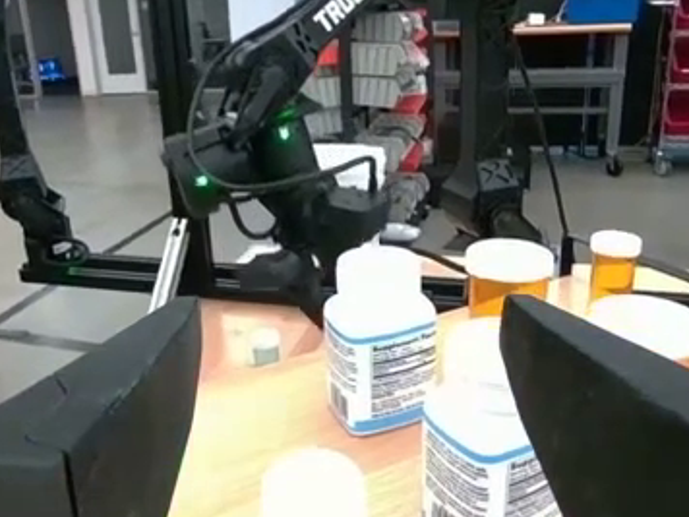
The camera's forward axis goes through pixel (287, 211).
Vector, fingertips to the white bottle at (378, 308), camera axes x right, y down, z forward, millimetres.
(30, 25, 172)
